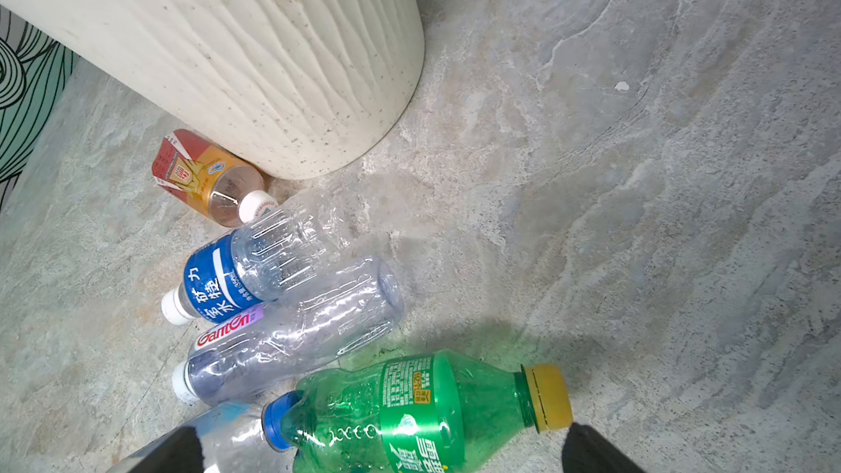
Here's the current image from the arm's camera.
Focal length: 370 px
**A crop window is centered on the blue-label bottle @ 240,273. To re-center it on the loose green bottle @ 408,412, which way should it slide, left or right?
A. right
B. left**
A. right

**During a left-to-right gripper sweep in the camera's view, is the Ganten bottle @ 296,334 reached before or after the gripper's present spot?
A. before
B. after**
A. before

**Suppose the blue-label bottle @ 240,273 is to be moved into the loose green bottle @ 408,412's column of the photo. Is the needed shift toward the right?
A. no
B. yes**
B. yes

